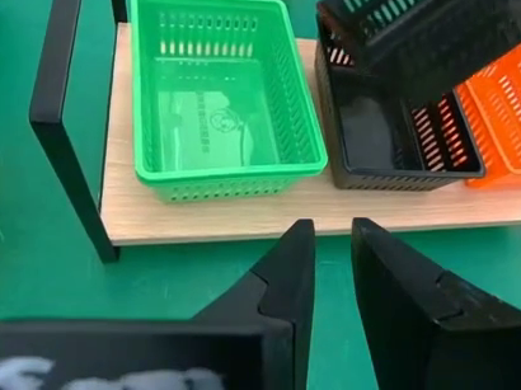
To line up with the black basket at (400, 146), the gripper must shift right.
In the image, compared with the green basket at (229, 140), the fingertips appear lower.
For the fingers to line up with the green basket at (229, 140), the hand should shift 57mm left.
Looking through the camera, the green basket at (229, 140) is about 311mm away.
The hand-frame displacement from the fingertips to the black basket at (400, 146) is 84mm right, 55mm down and 247mm forward.
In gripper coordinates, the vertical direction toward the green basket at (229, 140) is down.
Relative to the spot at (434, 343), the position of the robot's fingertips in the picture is higher.
